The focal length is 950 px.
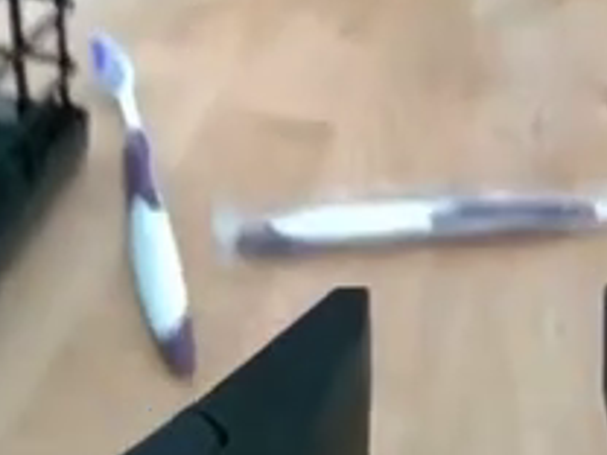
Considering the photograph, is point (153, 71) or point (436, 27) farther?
point (436, 27)

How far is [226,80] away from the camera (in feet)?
1.317

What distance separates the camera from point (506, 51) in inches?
17.59

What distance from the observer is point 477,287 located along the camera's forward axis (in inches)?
11.41

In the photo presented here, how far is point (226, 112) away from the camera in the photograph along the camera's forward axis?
0.376 m

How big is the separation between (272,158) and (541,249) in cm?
10.3

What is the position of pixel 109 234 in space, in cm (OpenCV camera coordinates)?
(-6.0, 0.2, 30.3)

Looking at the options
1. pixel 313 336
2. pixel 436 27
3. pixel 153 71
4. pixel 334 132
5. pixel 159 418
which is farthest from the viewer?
pixel 436 27

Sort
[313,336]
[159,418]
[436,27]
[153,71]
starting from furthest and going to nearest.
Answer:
[436,27]
[153,71]
[159,418]
[313,336]

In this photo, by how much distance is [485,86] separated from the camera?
0.413m

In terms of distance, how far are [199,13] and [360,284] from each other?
0.723 feet

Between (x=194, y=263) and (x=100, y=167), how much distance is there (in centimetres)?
6.5

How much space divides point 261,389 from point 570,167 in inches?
11.74

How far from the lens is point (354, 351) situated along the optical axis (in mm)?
89

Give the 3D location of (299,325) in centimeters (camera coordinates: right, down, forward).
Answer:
(0.0, 0.9, 9.5)

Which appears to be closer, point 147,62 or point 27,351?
point 27,351

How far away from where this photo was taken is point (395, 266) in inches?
11.68

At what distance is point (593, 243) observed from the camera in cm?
31.4

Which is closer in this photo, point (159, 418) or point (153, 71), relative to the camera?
point (159, 418)

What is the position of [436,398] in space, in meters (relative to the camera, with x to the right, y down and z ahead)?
(0.035, 0.044, 0.249)

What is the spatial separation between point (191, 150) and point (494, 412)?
0.157 m

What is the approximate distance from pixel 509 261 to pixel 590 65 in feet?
0.589

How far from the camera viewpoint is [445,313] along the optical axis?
278 mm
